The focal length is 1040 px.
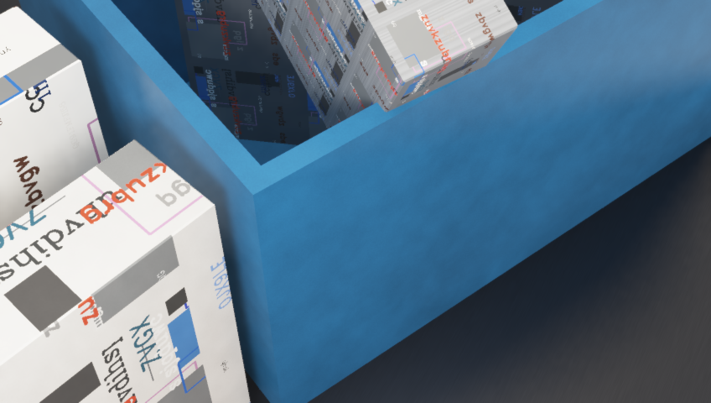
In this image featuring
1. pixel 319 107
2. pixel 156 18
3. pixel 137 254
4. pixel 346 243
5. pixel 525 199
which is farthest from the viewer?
pixel 156 18

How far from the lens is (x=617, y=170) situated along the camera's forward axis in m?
0.723

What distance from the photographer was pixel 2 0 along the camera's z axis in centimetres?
89.8

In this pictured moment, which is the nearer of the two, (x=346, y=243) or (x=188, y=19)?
(x=346, y=243)

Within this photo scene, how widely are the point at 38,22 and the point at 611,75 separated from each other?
366mm

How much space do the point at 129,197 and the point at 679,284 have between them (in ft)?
1.307

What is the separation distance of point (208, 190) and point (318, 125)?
240 millimetres

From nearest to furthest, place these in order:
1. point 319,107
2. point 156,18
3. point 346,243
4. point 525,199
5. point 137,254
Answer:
point 137,254 → point 346,243 → point 319,107 → point 525,199 → point 156,18

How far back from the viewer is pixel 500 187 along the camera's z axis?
62.8cm

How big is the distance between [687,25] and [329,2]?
25.6 centimetres

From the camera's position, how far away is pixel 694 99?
72.6cm

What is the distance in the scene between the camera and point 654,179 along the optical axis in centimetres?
76.7

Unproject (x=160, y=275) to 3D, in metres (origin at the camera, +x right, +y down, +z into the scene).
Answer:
(-0.091, 0.034, 0.485)

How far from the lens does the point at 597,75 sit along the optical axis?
0.612 m

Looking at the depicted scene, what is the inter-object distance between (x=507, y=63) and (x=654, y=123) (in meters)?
0.212

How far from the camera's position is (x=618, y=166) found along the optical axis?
71.9 cm

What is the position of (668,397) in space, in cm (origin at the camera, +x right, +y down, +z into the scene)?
(19.7, 12.3, 65.5)

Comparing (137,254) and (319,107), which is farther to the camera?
(319,107)

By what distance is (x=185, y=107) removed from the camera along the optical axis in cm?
51.1

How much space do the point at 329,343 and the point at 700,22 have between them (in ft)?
1.001

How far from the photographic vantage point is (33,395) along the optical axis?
46.2cm

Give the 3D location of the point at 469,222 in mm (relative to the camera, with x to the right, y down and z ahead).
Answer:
(69, 13, 633)

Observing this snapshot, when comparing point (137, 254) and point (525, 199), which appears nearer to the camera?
point (137, 254)
